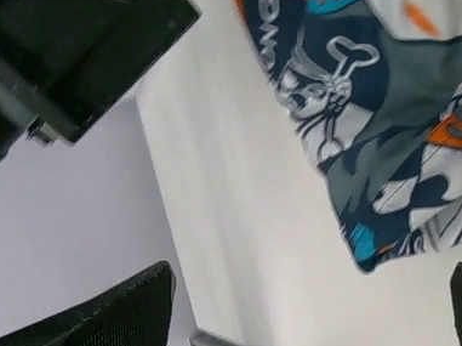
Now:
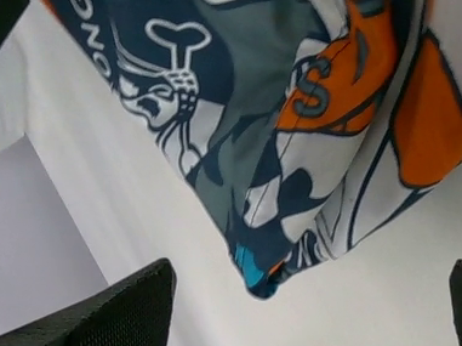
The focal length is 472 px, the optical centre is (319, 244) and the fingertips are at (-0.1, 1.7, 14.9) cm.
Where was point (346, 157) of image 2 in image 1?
out of view
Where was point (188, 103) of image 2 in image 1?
[336, 104]
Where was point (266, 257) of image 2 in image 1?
[385, 238]
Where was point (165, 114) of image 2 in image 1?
[311, 109]
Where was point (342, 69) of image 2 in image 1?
out of view
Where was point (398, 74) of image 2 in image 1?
out of view
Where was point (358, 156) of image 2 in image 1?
out of view
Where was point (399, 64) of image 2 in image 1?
out of view
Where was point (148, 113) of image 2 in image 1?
[295, 104]
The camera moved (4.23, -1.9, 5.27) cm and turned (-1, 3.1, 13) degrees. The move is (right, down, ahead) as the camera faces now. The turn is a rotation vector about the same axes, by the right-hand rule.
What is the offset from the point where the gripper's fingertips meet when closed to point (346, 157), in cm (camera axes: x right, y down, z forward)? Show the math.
In image 1: out of view, so can't triangulate
Estimated depth ~ 16.1 cm
Right of the camera = (x - centre x) * depth / focal length = (346 - 319) * 16.1 / 472 = 0.9 cm
Down from the camera = (y - centre y) * depth / focal length = (157 - 244) * 16.1 / 472 = -3.0 cm
From the fingertips = (right, down, depth) - fingertips = (0.9, -3.0, 16.1) - (-0.1, 1.7, 14.9) = (1.0, -4.7, 1.2) cm
Would closing now pinch that exact spot? no
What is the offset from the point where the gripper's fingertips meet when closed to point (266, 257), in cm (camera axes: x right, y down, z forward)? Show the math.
In image 1: (385, 238)
Lens distortion: small
Corrected for the turn = (385, 238) rotated by (1, -3.1, -13) degrees = (355, 218)
Shift in x = 355 - 266 = 89 px
Pixels from centre = 355 - 319 = 36 px
Depth = (focal length * move right - pixels from centre * move ahead) / shift = (472 * 4.23 - 36 * 5.27) / 89 = (1996.56 - 189.72) / 89 = 1806.84 / 89 = 20.3 cm
Right of the camera = (x - centre x) * depth / focal length = (266 - 319) * 20.3 / 472 = -2.3 cm
Down from the camera = (y - centre y) * depth / focal length = (257 - 244) * 20.3 / 472 = 0.6 cm
From the fingertips = (right, down, depth) - fingertips = (-2.3, 0.6, 20.3) - (-0.1, 1.7, 14.9) = (-2.2, -1.1, 5.4) cm
Would closing now pinch that exact spot? no
